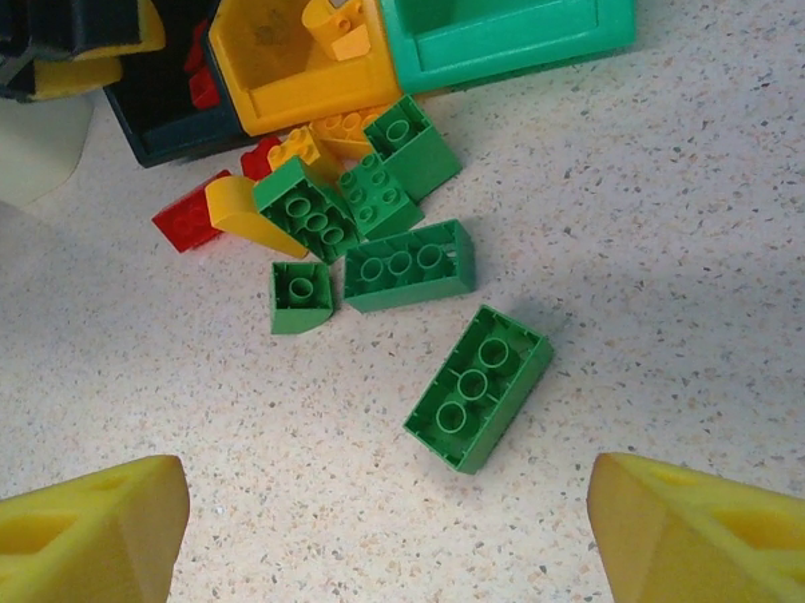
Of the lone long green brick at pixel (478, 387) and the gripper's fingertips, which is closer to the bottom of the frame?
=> the gripper's fingertips
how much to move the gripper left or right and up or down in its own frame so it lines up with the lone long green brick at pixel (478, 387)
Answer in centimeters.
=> right: 4.1, down: 6.9
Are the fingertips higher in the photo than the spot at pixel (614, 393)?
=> no
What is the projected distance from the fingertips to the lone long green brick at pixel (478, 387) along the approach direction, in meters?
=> 0.119
